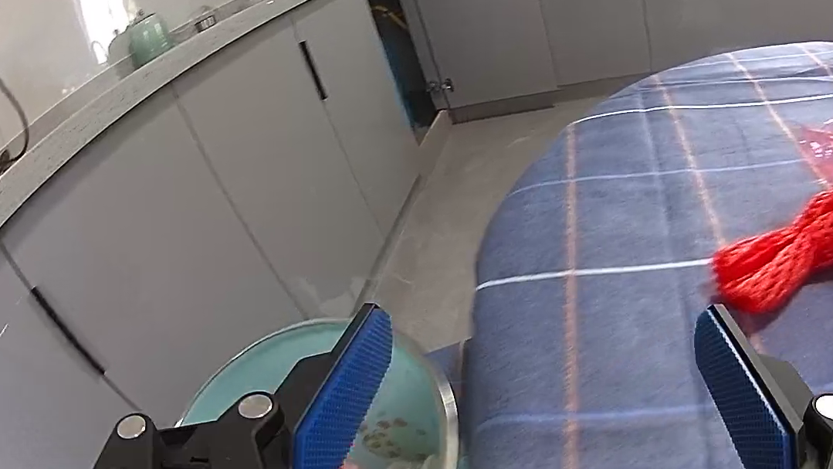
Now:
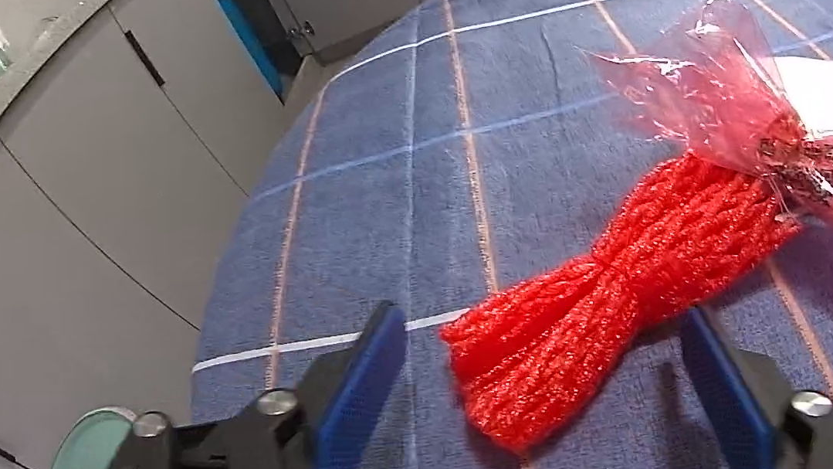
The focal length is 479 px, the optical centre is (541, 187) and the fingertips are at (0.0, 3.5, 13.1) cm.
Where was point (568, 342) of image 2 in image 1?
[785, 261]
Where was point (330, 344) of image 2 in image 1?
[615, 272]
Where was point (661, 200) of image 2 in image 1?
[824, 206]
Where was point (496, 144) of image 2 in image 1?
[715, 180]
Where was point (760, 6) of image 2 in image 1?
out of view
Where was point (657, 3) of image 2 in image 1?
[807, 110]
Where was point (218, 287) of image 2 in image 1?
[504, 237]
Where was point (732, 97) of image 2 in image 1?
out of view
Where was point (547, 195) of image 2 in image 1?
[750, 210]
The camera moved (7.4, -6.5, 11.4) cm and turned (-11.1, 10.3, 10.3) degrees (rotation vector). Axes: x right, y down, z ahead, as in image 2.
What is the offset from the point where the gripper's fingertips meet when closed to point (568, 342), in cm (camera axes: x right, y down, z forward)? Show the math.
Match in image 1: (785, 261)
Lens distortion: noticeable, but triangulation still works here
Without the rotation = (785, 261) rotated by (11.1, -10.3, -10.3) degrees = (685, 132)
Disparity in y = 132 - 342 = -210 px
Pixels from centre = 132 - 187 = -55 px
Depth = (focal length × move down - pixels from centre × move ahead) / disparity = (479 × (-6.5) - (-55) × 11.4) / (-210) = (-3113.5 - (-627)) / (-210) = -2486.5 / (-210) = 11.8 cm
Right of the camera ≈ 0.7 cm
Down from the camera ≈ 4.0 cm
From the fingertips = (right, down, depth) - fingertips = (0.7, 4.0, 11.8) - (0.0, 3.5, 13.1) = (0.7, 0.5, -1.3) cm
Is that point where the fingertips would close? yes
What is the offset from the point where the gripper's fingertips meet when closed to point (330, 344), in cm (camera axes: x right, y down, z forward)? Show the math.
Match in image 1: (615, 272)
Lens distortion: too large to triangulate
Depth ≈ 15.1 cm
Right of the camera ≈ -7.5 cm
Down from the camera ≈ 5.5 cm
From the fingertips = (right, down, depth) - fingertips = (-7.5, 5.5, 15.1) - (0.0, 3.5, 13.1) = (-7.5, 2.0, 2.0) cm
Is that point where the fingertips would close? no
